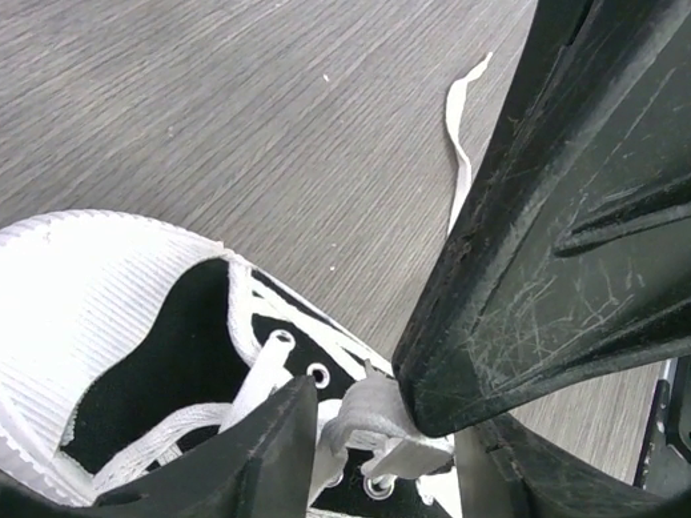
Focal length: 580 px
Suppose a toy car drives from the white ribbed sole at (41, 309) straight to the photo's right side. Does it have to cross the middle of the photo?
yes
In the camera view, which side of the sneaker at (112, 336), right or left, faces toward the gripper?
right
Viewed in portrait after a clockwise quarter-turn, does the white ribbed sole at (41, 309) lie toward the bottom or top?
top
